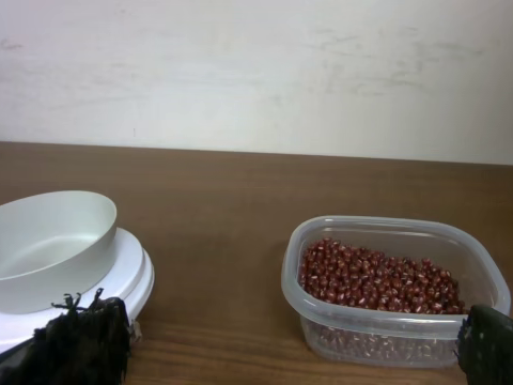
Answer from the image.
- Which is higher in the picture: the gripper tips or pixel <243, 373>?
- the gripper tips
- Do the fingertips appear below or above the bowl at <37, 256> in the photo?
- below
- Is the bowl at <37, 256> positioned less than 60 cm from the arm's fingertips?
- yes
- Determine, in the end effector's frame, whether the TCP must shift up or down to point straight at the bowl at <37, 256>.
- down
